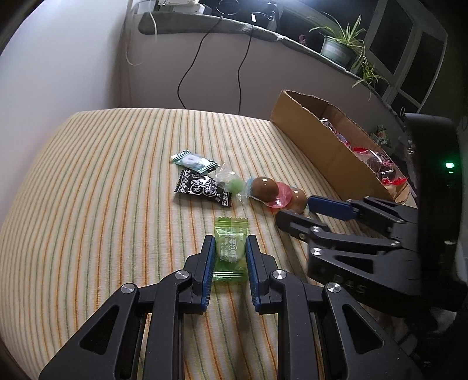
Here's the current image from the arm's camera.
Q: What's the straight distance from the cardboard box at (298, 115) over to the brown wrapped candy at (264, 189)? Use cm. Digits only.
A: 15.7
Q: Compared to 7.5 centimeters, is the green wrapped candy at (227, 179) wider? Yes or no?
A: No.
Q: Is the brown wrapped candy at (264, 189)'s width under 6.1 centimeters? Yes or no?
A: Yes.
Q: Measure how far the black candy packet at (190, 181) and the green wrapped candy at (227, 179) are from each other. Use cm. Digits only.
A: 3.4
